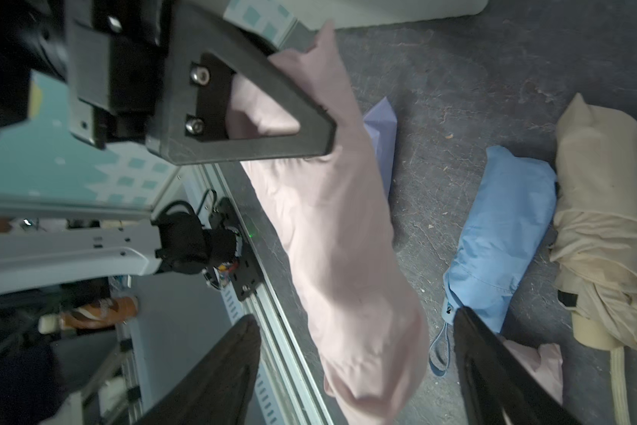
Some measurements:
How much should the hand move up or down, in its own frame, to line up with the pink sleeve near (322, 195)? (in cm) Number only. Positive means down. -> -3.4
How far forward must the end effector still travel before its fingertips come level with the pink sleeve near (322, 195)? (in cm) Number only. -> 4.0
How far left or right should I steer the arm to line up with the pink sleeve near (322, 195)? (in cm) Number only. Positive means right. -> -1.4
